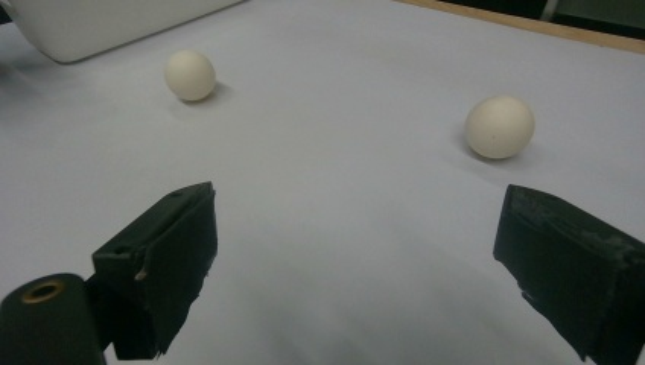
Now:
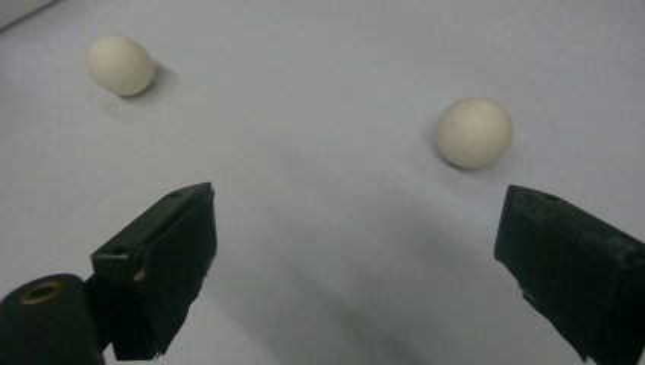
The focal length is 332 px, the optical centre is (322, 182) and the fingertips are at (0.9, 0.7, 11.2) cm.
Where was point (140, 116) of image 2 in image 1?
[199, 117]
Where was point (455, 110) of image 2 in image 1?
[483, 105]
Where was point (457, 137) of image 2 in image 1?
[485, 125]
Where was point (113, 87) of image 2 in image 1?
[179, 91]
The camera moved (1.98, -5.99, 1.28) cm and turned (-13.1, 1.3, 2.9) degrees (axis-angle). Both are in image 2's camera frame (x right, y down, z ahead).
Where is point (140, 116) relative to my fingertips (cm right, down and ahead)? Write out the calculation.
Same point in image 1: (199, 117)
Lens distortion: small
With the camera's turn undone = (199, 117) rotated by (13.1, -1.3, -2.9) degrees = (175, 39)
Disparity in y = 39 - 116 = -77 px
Pixels from centre = 39 - 182 = -143 px
Depth = (focal length · move down - pixels from centre · move ahead) / disparity = (332 · (-5.99) - (-143) · 1.28) / (-77) = (-1988.68 - (-183.04)) / (-77) = -1805.64 / (-77) = 23.4 cm
Right of the camera = (x - centre x) · depth / focal length = (140 - 322) · 23.4 / 332 = -12.8 cm
Down from the camera = (y - centre y) · depth / focal length = (116 - 182) · 23.4 / 332 = -4.7 cm
Offset = (right, down, depth) - fingertips = (-12.8, -4.7, 23.4) - (0.9, 0.7, 11.2) = (-13.7, -5.4, 12.2) cm
Between the fingers? no
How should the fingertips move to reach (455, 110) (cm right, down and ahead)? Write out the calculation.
Same point in image 1: (483, 105)
Lens distortion: small
With the camera's turn undone = (483, 105) rotated by (13.1, -1.3, -2.9) degrees = (481, 12)
Disparity in y = 12 - 110 = -98 px
Pixels from centre = 12 - 182 = -170 px
Depth = (focal length · move down - pixels from centre · move ahead) / disparity = (332 · (-5.99) - (-170) · 1.28) / (-98) = (-1988.68 - (-217.6)) / (-98) = -1771.08 / (-98) = 18.1 cm
Right of the camera = (x - centre x) · depth / focal length = (455 - 322) · 18.1 / 332 = 7.3 cm
Down from the camera = (y - centre y) · depth / focal length = (110 - 182) · 18.1 / 332 = -3.9 cm
Offset = (right, down, depth) - fingertips = (7.3, -3.9, 18.1) - (0.9, 0.7, 11.2) = (6.4, -4.6, 6.9) cm
Between the fingers? no
